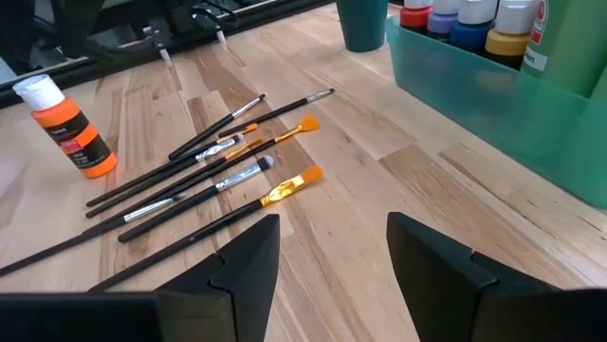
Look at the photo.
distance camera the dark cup 39.1 centimeters
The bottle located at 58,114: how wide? 3.5 centimeters
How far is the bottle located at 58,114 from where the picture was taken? 27.0 centimeters
